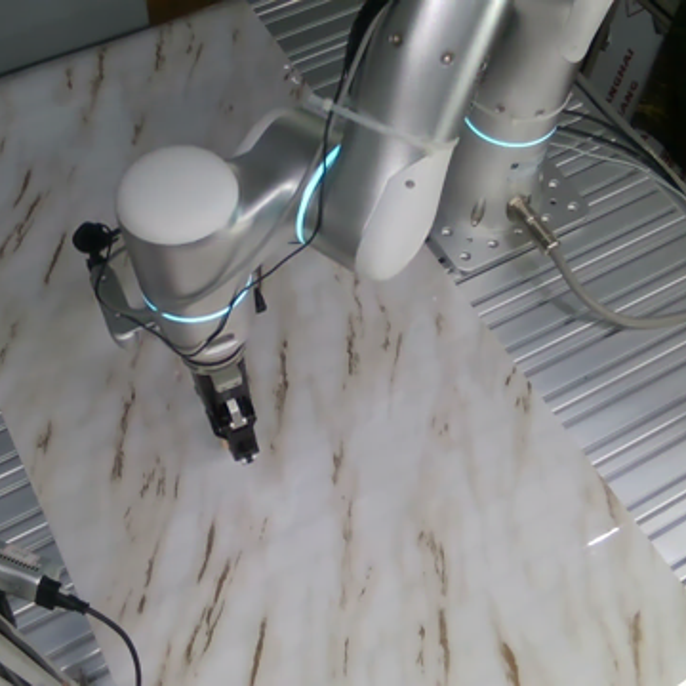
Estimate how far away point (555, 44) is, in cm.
95.1
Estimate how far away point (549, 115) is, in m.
1.060
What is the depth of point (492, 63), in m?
1.016
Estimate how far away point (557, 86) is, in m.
1.015
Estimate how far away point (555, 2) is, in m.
0.900
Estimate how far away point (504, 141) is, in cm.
108.9
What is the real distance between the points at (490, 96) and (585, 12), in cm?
16.6
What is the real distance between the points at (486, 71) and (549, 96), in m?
0.079
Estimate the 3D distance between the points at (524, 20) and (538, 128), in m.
0.164
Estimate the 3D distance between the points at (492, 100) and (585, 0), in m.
0.178
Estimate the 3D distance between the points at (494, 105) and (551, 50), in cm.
10.4
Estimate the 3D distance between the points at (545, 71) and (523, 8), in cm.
8.7
